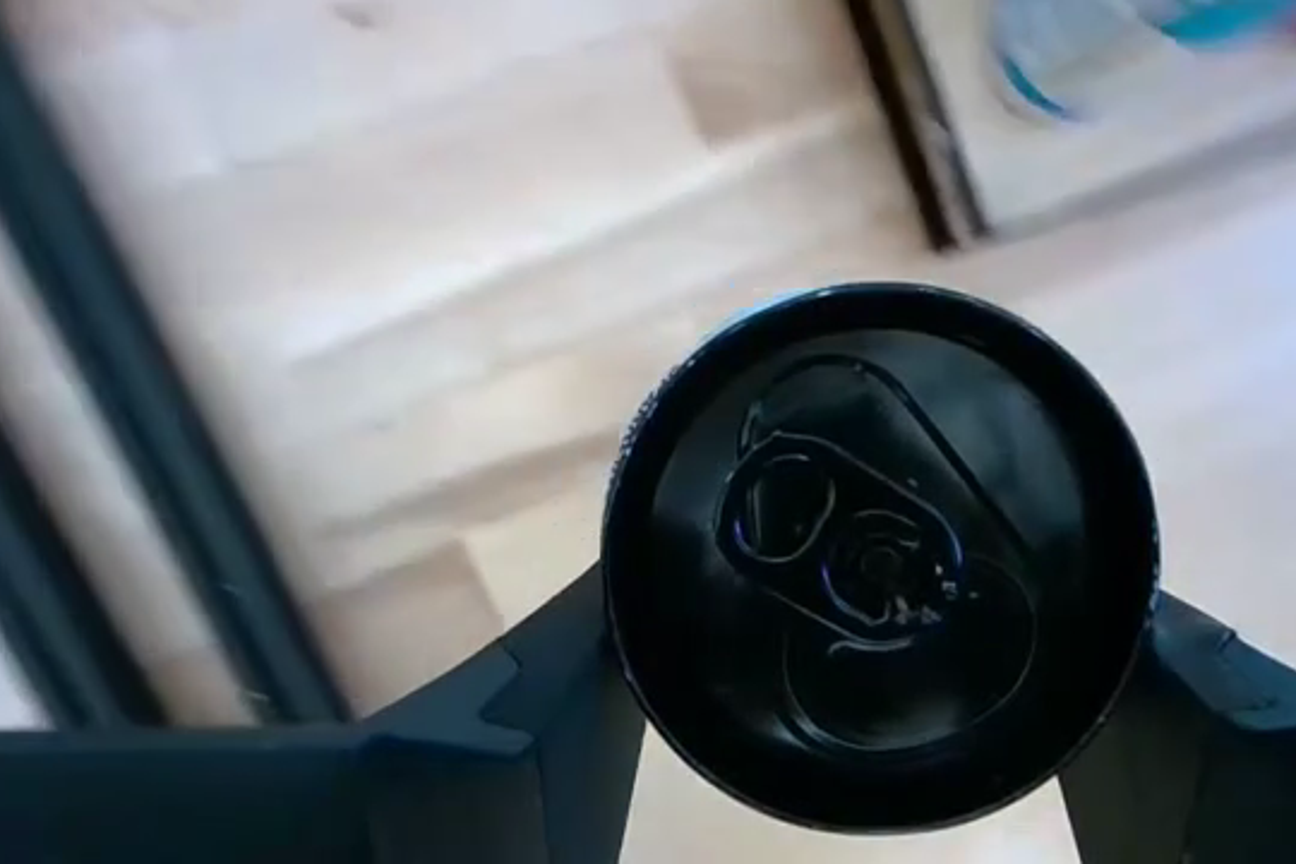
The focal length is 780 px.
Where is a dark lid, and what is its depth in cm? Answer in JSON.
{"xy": [882, 536], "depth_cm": 8.0}
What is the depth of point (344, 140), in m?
0.255
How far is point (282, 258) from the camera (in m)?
0.256
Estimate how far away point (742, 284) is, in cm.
28.1
